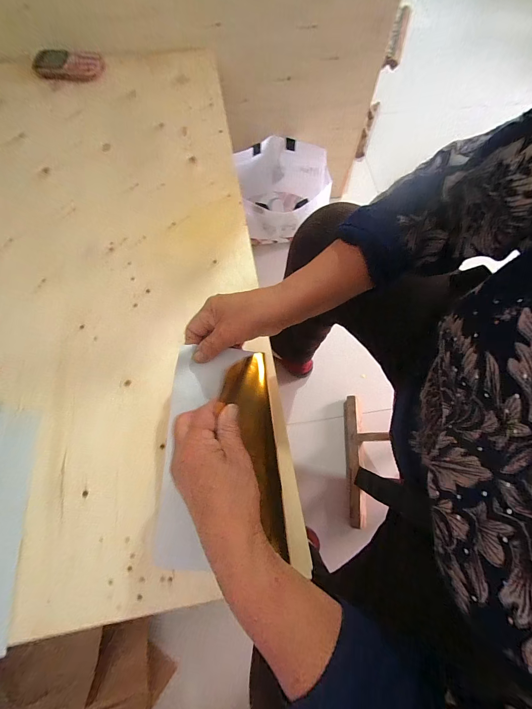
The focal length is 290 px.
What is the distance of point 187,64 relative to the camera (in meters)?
0.62

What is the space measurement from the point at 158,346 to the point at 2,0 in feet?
2.55

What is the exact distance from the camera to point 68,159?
0.51 metres

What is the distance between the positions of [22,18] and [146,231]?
58.2 centimetres

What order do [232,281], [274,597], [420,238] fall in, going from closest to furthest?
[274,597]
[420,238]
[232,281]

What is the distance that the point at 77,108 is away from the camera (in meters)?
0.56

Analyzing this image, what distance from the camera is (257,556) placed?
204 millimetres

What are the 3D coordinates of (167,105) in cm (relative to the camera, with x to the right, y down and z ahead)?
(-19.6, -49.4, 57.1)

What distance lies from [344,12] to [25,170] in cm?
76.1

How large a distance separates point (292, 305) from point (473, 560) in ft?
0.78

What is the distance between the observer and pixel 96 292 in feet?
1.41

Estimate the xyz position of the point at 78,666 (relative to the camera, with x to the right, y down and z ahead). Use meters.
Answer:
(-0.373, 0.619, 0.567)

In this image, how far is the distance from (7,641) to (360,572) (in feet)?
1.26

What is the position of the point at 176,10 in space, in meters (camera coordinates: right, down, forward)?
(-0.187, -0.712, 0.597)

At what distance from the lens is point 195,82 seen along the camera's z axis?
61.6 cm

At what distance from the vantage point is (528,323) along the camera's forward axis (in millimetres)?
182

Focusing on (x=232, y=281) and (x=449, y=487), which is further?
(x=232, y=281)

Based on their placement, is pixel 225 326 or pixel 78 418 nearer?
pixel 225 326

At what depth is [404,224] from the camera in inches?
10.63

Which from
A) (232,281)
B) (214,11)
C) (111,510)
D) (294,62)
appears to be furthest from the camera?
(294,62)

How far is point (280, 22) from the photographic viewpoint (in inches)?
25.14

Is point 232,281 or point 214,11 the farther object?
point 214,11

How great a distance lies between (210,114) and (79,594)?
777 mm
